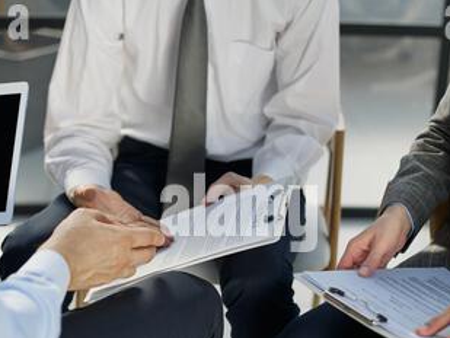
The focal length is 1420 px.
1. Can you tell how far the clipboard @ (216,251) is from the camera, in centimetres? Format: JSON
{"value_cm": 194.8}
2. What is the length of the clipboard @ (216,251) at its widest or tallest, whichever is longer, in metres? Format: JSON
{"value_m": 0.322}
